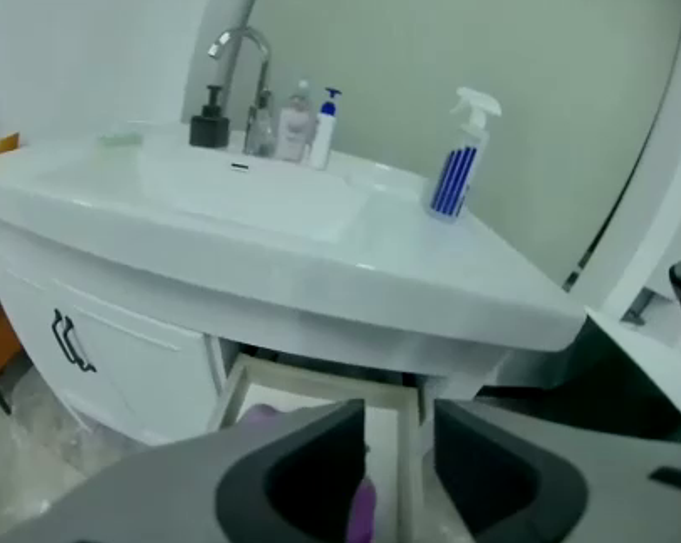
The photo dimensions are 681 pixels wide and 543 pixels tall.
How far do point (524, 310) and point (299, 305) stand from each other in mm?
184

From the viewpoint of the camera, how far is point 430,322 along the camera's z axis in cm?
18.5

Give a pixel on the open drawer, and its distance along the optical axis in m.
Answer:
(327, 393), 0.356 m

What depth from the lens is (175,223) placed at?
182mm

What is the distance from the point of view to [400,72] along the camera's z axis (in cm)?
64.3

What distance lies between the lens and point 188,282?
0.658ft

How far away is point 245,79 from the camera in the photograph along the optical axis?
0.702 m

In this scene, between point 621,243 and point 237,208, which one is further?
point 621,243

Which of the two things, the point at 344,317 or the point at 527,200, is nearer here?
the point at 344,317

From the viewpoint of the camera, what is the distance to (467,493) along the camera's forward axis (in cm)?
6.8

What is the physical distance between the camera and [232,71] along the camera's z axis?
690mm

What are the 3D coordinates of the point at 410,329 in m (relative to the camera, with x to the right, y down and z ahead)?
(0.053, 0.046, 0.190)

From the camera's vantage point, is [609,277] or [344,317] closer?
[344,317]

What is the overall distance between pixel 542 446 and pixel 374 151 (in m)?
0.845

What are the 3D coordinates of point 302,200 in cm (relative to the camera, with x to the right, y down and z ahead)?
(-8.2, -14.9, 53.7)

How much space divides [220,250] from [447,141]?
2.596ft

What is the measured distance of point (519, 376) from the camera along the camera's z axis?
2.862 ft

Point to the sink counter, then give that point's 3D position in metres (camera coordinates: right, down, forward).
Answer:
[292, 245], at (-0.034, -0.018, 0.183)

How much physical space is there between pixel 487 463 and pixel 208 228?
0.683ft
